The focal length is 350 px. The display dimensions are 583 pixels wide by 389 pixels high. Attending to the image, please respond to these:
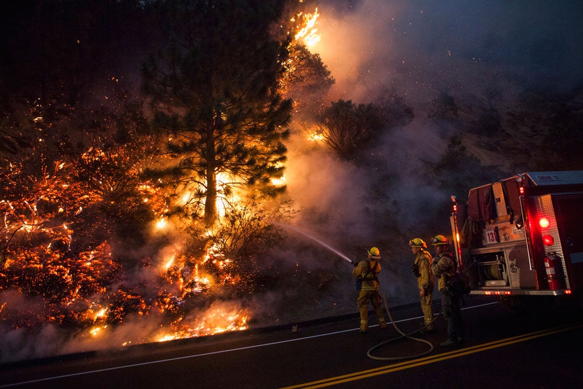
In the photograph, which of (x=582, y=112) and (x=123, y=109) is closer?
(x=123, y=109)

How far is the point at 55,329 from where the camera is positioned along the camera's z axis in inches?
338

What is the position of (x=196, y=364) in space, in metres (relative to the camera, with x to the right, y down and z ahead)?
(-1.67, 3.01, 6.18)

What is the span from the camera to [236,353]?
6.76 metres

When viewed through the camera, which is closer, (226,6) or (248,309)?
(248,309)

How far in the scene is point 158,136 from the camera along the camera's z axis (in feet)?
40.8

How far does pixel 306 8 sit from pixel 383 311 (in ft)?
61.7

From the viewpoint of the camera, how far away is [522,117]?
32.4 metres

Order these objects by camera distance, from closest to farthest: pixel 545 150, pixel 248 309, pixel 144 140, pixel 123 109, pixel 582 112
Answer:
1. pixel 248 309
2. pixel 144 140
3. pixel 123 109
4. pixel 545 150
5. pixel 582 112

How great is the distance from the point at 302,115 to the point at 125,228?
41.3 feet

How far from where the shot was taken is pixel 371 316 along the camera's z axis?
30.7ft

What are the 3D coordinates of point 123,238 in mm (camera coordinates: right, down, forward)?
(-6070, 1599, 12633)

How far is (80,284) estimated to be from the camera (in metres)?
10.4

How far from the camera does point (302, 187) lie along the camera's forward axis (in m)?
16.4

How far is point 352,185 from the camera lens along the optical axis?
16.5 meters

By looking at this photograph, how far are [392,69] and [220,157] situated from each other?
3839 centimetres

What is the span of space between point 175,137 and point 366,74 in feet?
95.0

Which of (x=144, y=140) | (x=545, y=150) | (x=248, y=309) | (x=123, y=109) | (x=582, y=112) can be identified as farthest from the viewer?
(x=582, y=112)

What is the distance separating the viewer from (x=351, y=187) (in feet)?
53.7

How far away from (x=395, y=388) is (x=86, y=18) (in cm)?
2121

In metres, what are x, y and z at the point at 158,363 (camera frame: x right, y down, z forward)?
(-2.52, 3.19, 6.63)

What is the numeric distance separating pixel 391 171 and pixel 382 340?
41.0 feet

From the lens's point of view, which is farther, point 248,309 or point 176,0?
point 176,0
